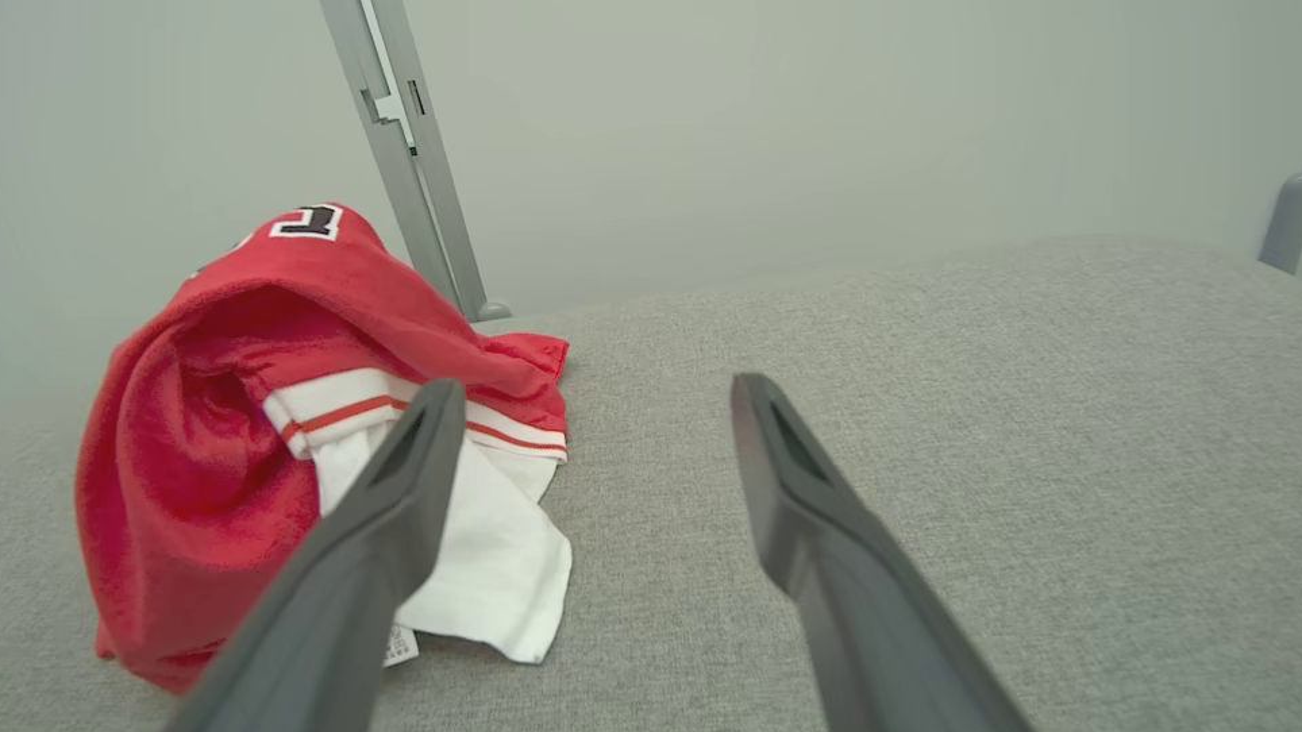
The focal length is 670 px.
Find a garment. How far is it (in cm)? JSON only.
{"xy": [210, 454], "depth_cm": 17.9}
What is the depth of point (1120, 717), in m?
0.173
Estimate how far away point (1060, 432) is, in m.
0.264
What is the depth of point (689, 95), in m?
0.678
